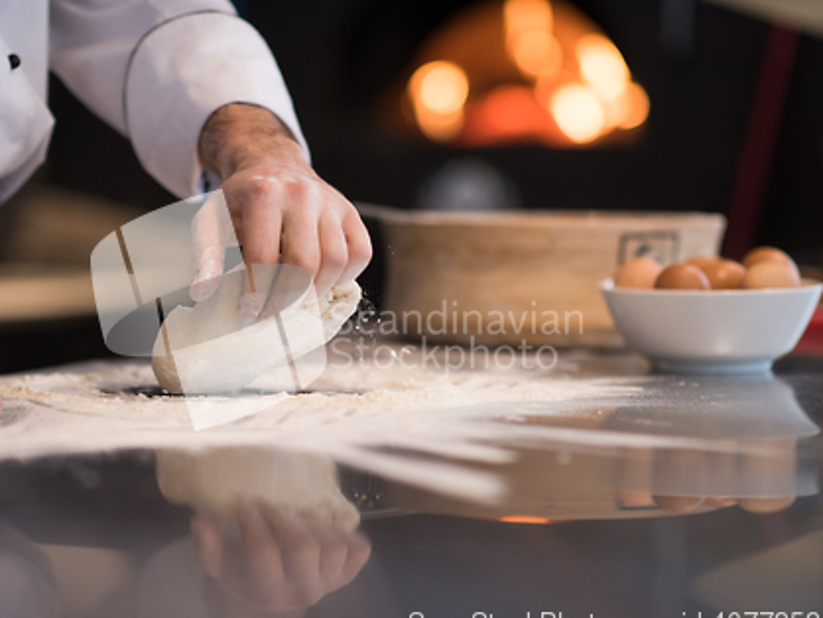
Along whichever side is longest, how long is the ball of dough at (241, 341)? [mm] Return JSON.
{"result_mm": 165}
